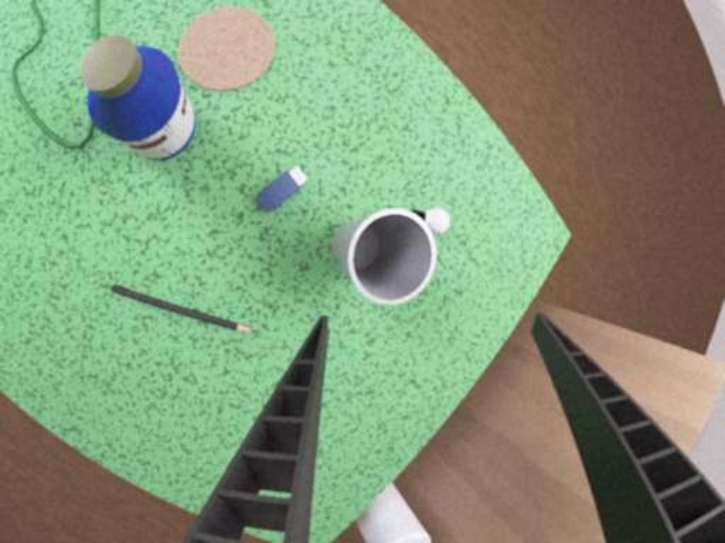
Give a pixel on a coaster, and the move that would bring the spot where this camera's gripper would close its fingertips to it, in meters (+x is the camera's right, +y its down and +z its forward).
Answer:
(225, 48), offset (-0.148, -0.216, 0.115)

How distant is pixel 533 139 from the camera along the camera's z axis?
1193 mm

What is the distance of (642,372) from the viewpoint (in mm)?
454

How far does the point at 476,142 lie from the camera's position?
353 mm

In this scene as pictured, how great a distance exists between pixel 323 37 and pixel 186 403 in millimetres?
372

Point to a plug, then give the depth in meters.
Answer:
(281, 190), 0.287 meters

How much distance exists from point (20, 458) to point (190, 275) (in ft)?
4.425

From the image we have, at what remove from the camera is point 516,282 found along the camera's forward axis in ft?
1.326

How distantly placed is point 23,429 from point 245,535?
92.1cm

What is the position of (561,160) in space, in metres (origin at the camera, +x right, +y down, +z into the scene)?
(0.832, -0.465, 1.264)

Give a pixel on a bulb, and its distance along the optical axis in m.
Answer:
(434, 219), 0.324 m

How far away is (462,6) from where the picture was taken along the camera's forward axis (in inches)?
39.46

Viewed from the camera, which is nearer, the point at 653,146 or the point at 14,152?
the point at 14,152

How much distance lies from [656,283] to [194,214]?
257.9 cm

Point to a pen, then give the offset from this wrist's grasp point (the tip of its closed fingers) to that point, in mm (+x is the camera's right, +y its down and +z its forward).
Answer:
(179,308), offset (-186, 11, 139)

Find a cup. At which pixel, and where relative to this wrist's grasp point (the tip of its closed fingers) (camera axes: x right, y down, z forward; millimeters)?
(385, 255), offset (-8, -36, 183)

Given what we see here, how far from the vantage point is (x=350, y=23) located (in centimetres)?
28.5

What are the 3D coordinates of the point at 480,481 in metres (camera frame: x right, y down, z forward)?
(0.227, 0.403, 0.567)

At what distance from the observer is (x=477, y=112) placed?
34.8 centimetres

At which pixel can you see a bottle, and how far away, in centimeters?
(138, 98), 14.2 centimeters

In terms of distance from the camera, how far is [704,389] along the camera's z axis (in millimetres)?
341

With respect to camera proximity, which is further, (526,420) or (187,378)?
(526,420)
